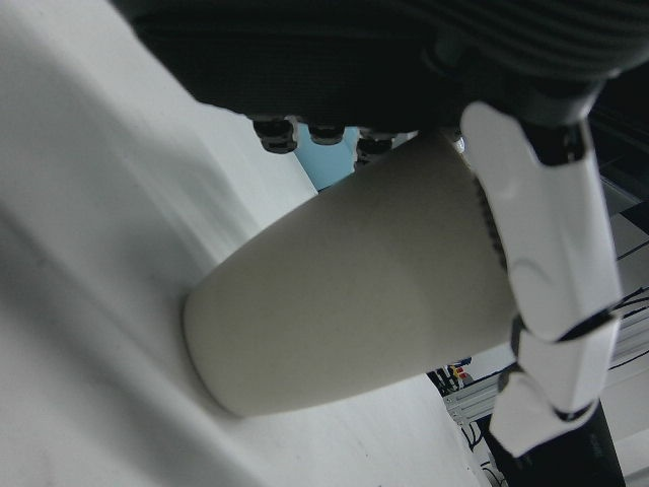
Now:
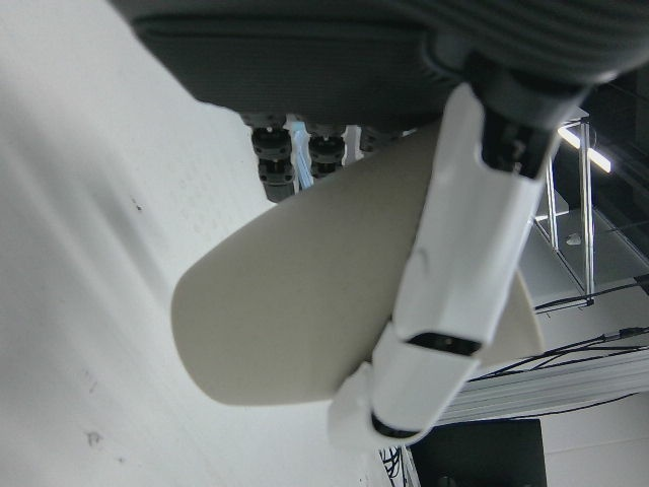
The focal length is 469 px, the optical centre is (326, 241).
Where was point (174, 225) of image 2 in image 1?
hidden
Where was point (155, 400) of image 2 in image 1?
[381, 447]
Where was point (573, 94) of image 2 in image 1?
on the gripper
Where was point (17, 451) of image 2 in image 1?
out of view
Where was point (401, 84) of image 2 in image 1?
on the gripper
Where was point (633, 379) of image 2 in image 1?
out of view
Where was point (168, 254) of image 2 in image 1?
hidden
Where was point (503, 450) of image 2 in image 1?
hidden
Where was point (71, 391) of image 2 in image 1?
[358, 458]
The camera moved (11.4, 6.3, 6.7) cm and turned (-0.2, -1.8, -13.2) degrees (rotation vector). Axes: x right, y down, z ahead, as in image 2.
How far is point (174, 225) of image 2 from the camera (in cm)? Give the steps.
Match in image 1: hidden, so can't triangulate
Depth by eye ≈ 34.0 cm
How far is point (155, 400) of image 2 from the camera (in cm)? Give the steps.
Match in image 1: (381, 447)
Lens distortion: small
Without the rotation = (381, 447) rotated by (0.2, 1.8, 13.2) degrees = (347, 454)
Shift in x = 347 - 155 = 192 px
Pixels from centre = 347 - 326 = 21 px
Depth = (focal length · move right - pixels from centre · move ahead) / shift = (469 · 11.4 - 21 · 6.7) / 192 = (5346.6 - 140.7) / 192 = 5205.9 / 192 = 27.1 cm
